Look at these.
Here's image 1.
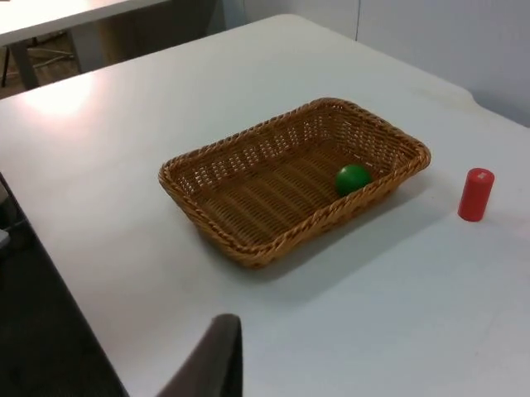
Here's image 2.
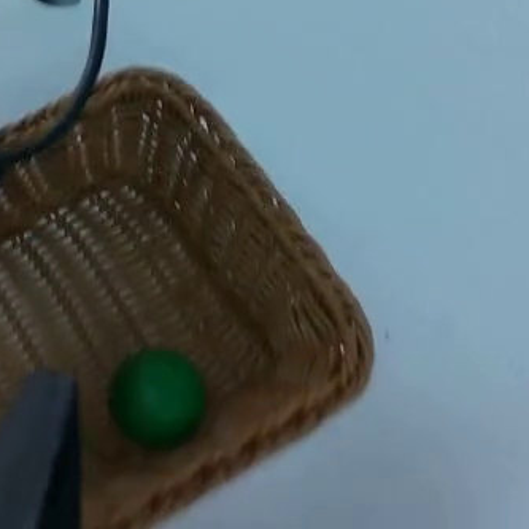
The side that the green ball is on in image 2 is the left.
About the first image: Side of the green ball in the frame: right.
